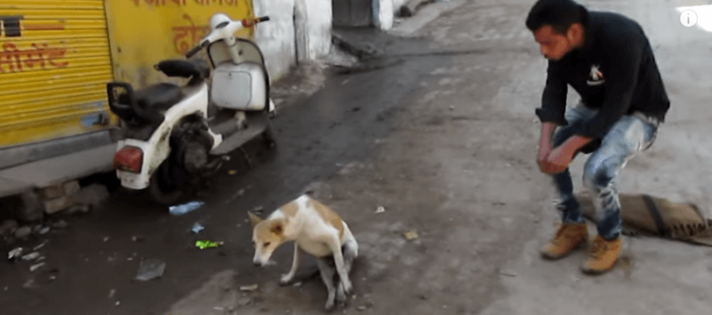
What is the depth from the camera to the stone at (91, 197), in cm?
485.5
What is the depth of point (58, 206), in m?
4.63
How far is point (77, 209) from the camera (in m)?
4.75
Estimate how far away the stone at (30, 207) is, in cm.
443.8
